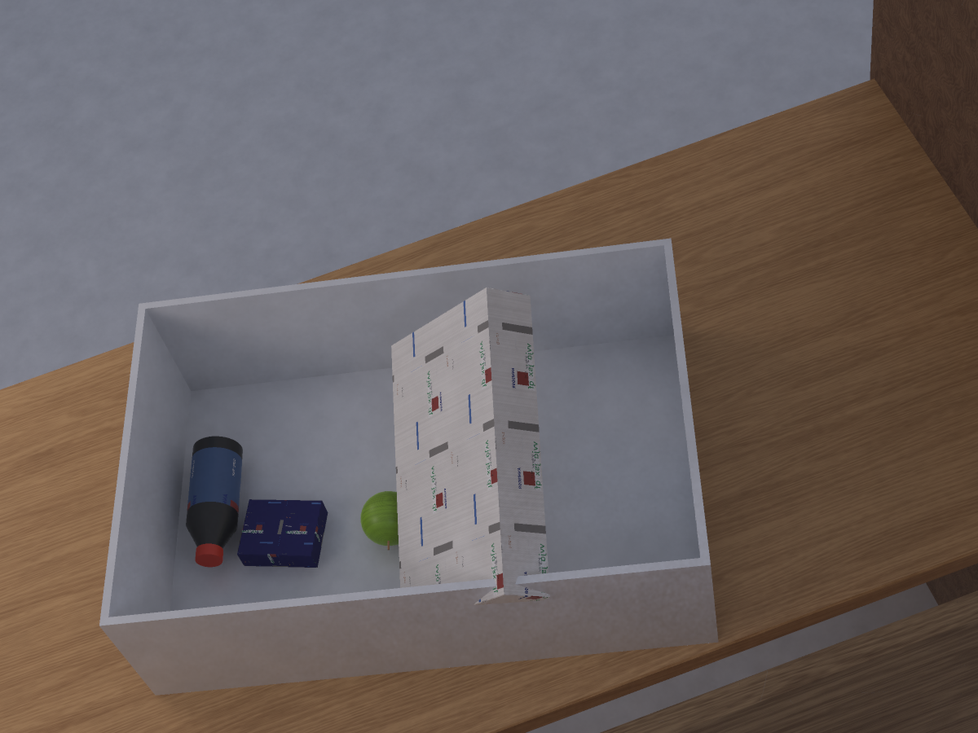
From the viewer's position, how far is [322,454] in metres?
1.866

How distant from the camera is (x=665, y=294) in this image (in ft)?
5.968

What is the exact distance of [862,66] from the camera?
3339mm

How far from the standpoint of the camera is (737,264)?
6.334 feet

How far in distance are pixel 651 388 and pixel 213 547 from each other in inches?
20.57

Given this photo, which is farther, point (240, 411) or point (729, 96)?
point (729, 96)

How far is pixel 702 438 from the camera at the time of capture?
5.905ft

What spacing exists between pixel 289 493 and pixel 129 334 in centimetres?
149.8

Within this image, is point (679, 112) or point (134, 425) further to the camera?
point (679, 112)

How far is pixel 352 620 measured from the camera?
5.229 feet

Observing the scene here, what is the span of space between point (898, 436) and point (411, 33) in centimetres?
211.6

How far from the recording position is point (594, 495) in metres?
1.777

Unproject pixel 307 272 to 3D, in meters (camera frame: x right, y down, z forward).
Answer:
(-0.366, -0.190, 3.259)

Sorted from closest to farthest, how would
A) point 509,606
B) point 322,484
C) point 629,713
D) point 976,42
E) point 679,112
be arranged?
point 509,606 < point 976,42 < point 322,484 < point 629,713 < point 679,112

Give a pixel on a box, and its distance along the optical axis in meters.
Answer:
(470, 449), 1.615 meters

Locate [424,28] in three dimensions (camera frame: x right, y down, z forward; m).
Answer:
(-0.145, -0.758, 3.614)

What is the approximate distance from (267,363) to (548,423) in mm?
343

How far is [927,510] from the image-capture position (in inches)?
67.16
